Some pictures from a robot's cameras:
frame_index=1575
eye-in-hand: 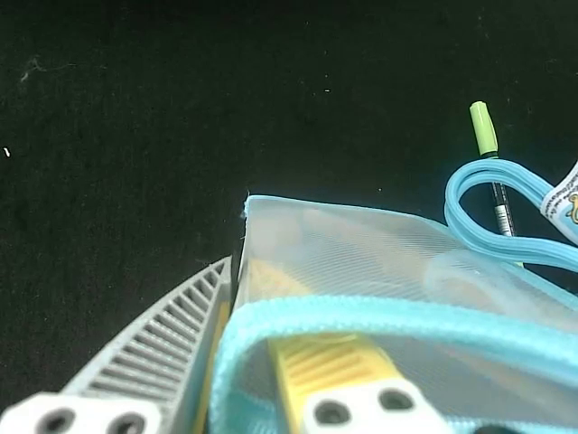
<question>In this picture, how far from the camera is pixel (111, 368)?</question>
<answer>8 cm</answer>
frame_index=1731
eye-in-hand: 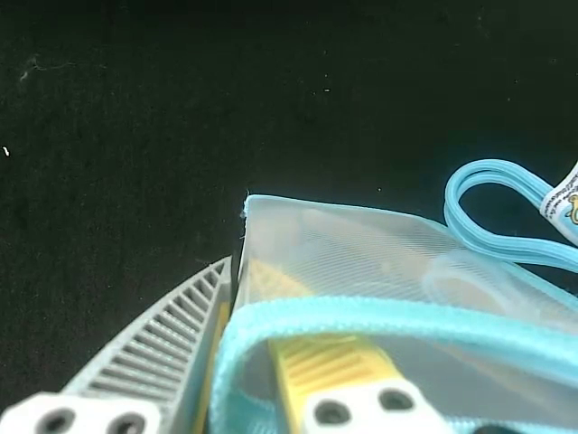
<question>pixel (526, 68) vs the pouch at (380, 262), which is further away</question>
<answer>pixel (526, 68)</answer>
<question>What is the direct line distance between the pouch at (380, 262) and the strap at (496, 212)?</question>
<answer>8 cm</answer>
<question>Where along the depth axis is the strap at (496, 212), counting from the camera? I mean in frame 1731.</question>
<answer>22 cm</answer>
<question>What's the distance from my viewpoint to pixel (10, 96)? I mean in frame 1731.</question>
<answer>23 cm</answer>
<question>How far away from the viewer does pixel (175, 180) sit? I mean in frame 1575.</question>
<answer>22 cm</answer>
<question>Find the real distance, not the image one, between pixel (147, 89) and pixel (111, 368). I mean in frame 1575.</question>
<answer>19 cm</answer>
